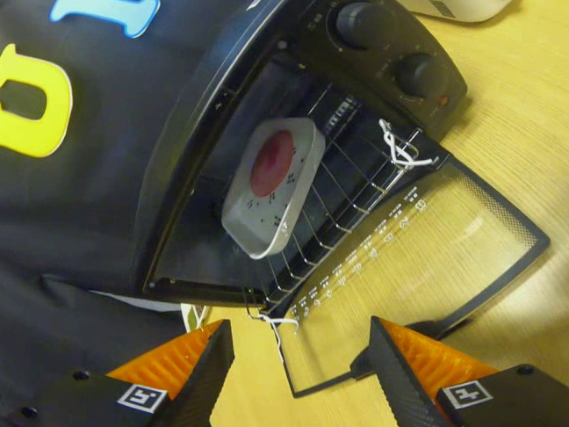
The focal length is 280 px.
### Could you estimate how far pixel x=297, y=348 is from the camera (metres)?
roughly 0.277 metres

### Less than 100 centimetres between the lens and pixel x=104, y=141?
yes

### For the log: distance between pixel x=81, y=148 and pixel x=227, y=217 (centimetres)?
roughly 50.2 centimetres

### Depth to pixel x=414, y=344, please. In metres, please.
roughly 0.107 metres

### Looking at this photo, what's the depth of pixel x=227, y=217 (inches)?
roughly 12.4 inches

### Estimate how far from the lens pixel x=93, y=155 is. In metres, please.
roughly 0.543 metres

